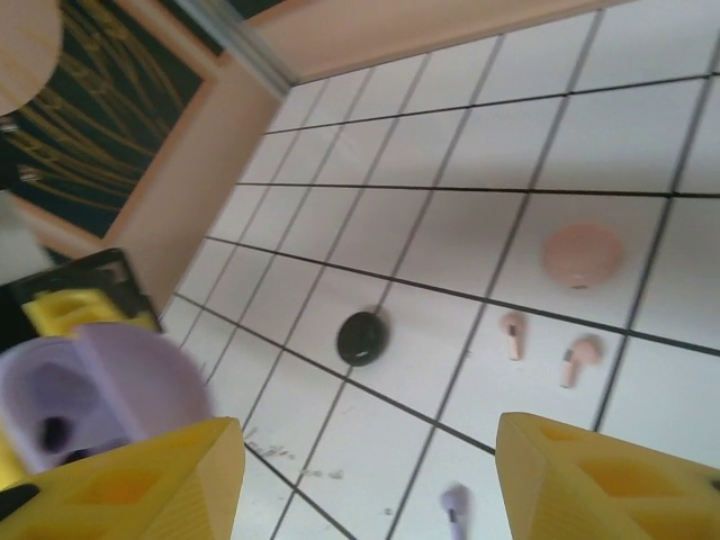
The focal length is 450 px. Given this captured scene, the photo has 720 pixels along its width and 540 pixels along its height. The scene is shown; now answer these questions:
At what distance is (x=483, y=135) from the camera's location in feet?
1.398

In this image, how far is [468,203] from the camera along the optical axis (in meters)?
0.400

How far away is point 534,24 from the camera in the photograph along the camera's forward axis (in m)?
0.452

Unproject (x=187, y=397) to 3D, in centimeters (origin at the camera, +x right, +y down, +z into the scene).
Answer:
(-4.0, 2.9, 10.3)

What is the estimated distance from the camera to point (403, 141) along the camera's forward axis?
50.0cm

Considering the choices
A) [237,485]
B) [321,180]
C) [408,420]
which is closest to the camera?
[237,485]

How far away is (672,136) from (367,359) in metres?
0.280

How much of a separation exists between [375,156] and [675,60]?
0.291m

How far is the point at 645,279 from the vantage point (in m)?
0.279

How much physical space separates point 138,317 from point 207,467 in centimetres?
7.6

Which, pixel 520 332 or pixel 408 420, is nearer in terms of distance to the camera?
pixel 520 332

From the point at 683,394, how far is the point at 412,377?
17.6cm

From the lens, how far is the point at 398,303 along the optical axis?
0.396 meters

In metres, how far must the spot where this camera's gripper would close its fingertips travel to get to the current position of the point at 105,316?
0.094

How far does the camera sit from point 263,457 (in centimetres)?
41.3

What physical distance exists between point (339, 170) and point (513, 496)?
1.654ft

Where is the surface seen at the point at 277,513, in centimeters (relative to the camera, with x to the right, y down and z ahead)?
(-7.0, 20.2, 37.3)

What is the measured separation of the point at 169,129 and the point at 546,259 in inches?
24.73

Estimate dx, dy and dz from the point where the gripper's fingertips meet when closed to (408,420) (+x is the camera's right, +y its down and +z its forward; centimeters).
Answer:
(3.5, 7.6, 24.4)

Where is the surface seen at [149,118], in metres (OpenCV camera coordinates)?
(-0.327, -0.242, 0.685)

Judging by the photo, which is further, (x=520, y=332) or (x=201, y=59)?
(x=201, y=59)

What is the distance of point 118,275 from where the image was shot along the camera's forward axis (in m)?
0.183

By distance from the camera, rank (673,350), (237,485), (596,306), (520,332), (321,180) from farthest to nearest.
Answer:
(321,180) > (520,332) > (596,306) > (673,350) > (237,485)

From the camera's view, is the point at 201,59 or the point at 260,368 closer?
the point at 260,368

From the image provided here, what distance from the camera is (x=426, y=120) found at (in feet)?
1.610

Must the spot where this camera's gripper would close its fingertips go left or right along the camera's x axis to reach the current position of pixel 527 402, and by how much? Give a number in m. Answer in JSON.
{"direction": "right", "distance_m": 0.108}

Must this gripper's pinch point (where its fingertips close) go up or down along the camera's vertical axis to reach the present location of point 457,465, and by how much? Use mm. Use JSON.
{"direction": "down", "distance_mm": 94}
